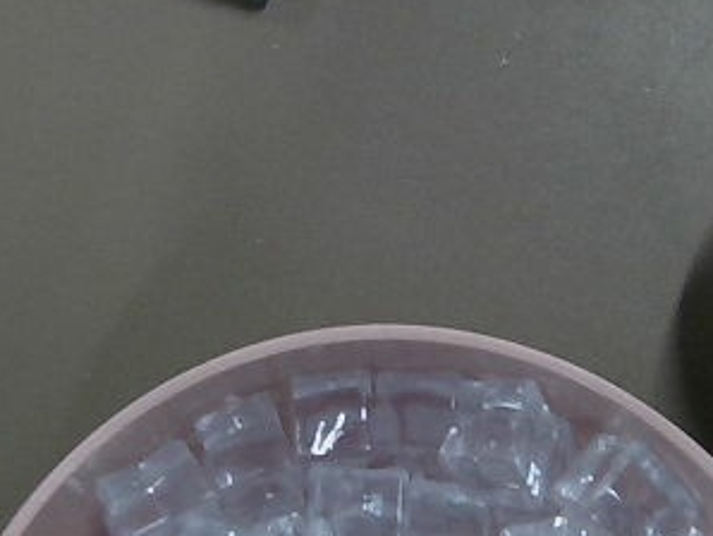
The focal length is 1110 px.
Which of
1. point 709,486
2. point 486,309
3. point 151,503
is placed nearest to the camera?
point 709,486

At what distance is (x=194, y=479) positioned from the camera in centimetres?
27.4

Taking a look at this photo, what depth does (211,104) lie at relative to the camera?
1.161 ft

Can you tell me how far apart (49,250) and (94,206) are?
0.064 ft

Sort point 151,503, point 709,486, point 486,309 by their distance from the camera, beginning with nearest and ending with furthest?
1. point 709,486
2. point 151,503
3. point 486,309

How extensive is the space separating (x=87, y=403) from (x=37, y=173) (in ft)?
0.24

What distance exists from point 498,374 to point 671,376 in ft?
0.32

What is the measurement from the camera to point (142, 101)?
1.162 feet

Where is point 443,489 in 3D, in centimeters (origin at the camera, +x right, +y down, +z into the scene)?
(2.2, 5.5, 27.7)

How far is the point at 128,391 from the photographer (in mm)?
341

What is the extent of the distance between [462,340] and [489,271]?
9.3 cm

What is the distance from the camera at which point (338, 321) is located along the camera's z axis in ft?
1.13

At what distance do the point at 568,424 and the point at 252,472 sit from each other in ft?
0.26

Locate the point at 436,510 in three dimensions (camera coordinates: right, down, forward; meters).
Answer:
(0.020, 0.061, 0.277)

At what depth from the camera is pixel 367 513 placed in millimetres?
278

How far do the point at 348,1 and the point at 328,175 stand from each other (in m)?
0.06

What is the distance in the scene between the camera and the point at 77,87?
355 mm

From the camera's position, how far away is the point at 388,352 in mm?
262

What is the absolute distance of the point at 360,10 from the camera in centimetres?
35.8

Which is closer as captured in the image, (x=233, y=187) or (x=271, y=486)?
(x=271, y=486)

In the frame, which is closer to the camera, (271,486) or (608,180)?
(271,486)

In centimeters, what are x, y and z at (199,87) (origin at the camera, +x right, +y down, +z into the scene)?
(-5.0, -5.8, 35.5)
